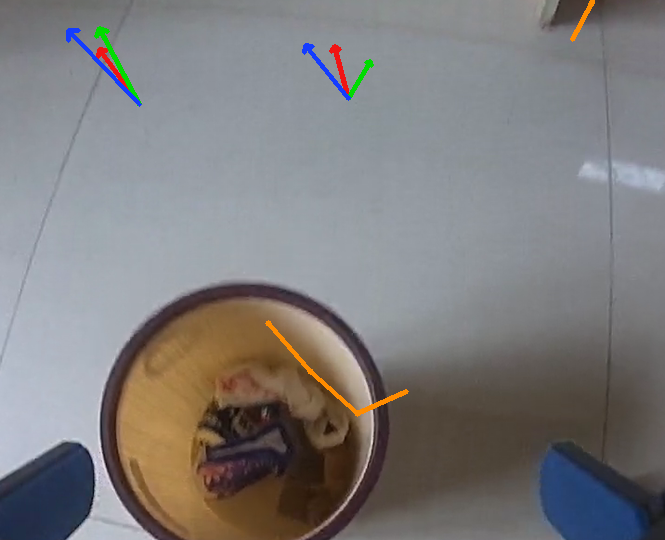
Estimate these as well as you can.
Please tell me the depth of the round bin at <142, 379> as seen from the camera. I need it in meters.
0.613 m.

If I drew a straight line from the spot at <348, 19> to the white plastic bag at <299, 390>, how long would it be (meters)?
0.604 m.

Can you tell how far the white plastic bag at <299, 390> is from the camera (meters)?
0.742 m.

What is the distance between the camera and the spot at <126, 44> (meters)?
1.034 m.

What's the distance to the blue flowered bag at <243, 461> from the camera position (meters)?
0.724 m.

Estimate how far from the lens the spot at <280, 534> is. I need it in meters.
0.746 m.

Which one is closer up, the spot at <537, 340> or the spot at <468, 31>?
The spot at <537, 340>.

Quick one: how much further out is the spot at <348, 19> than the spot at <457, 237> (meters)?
0.144 m.

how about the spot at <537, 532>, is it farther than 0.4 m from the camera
Yes.

